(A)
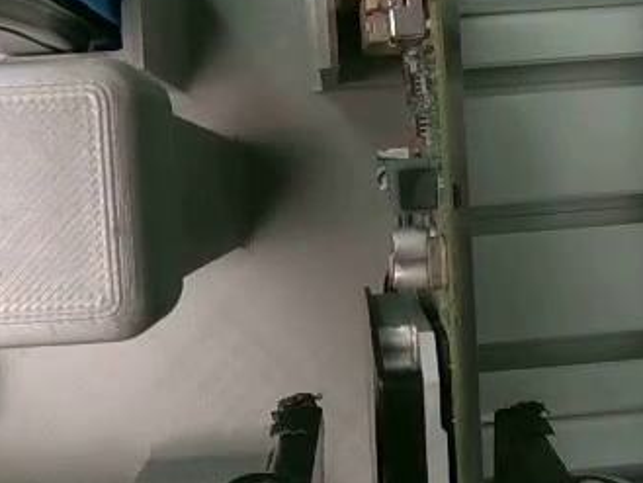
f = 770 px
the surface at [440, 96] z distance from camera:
135 mm
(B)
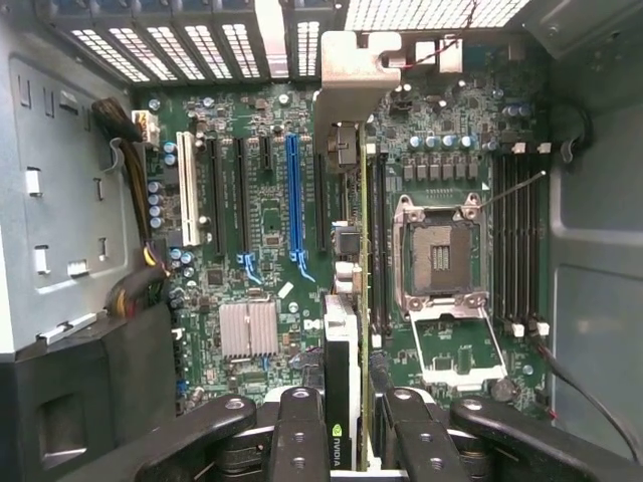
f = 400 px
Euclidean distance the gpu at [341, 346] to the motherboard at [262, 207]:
205 mm
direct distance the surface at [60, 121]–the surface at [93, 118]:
35 mm
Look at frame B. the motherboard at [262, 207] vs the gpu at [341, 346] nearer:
The gpu
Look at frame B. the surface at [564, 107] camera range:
300 mm
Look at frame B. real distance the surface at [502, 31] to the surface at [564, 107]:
77 mm
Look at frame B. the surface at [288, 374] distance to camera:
325 mm
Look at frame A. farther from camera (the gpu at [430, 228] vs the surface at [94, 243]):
The gpu at [430, 228]
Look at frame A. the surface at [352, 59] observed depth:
206 mm
